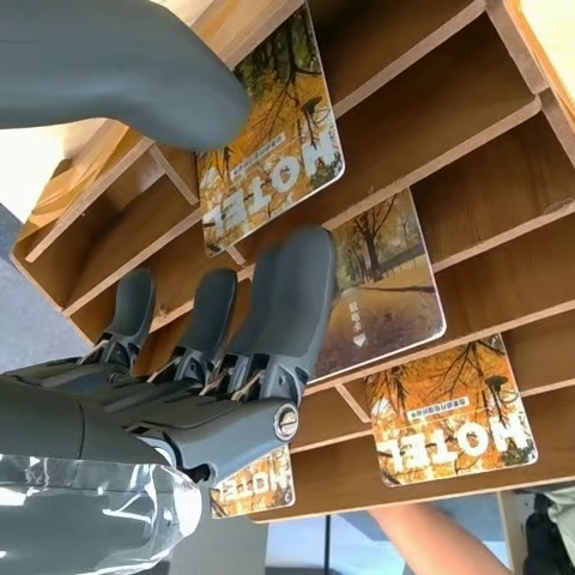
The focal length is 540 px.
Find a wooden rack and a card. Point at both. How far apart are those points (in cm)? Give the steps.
Wooden rack: at (458, 131), depth ≈ 13.9 cm
Card: at (451, 425), depth ≈ 17.6 cm
Gap in the image plane ≈ 8.7 cm
Depth gap = 17.6 - 13.9 = 3.7 cm
Distance = sqrt(gap in the image plane^2 + depth gap^2) = sqrt(8.7^2 + 3.7^2) = 9.5 cm
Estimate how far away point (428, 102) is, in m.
0.153
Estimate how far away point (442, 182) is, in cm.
16.7
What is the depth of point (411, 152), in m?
0.149
